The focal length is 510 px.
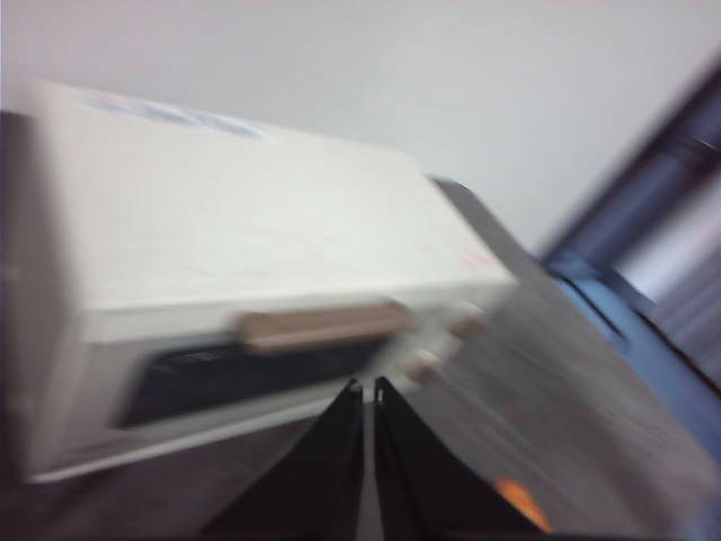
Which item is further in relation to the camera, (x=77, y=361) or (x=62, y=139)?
(x=62, y=139)

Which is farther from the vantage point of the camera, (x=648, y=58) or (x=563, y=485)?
(x=648, y=58)

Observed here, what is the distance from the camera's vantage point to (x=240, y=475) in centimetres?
43.2

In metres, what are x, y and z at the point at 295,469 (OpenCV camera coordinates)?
(-0.012, 0.031, 0.081)

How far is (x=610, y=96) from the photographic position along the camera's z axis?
1.268 meters

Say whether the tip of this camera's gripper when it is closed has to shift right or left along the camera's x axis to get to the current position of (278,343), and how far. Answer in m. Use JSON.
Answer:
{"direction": "left", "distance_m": 0.053}

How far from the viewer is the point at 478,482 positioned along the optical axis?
76 millimetres

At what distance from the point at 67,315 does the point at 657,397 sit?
0.947m

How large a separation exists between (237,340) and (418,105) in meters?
0.748

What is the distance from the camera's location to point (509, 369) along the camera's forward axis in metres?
0.748

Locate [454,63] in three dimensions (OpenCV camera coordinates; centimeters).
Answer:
(15.4, -37.3, 92.3)

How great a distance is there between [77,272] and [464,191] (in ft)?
3.420

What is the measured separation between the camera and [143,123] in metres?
0.366

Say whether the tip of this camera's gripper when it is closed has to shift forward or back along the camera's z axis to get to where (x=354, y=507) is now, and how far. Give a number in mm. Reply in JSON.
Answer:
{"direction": "back", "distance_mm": 22}

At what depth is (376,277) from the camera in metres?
0.366

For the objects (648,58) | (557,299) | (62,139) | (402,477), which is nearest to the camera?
(402,477)

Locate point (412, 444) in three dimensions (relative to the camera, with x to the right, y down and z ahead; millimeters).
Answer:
(7, 29, 87)

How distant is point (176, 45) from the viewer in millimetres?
653

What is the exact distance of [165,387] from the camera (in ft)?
1.062

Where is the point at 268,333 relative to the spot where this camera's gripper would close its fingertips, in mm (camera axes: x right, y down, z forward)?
(-59, 6, 170)

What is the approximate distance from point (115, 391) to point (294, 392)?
15.8 centimetres

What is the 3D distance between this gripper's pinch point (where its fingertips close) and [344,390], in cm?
1.2

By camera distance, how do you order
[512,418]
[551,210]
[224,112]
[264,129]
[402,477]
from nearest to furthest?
[402,477], [264,129], [512,418], [224,112], [551,210]

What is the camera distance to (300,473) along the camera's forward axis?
7.9 centimetres

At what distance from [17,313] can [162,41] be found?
0.414m

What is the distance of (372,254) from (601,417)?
0.564 meters
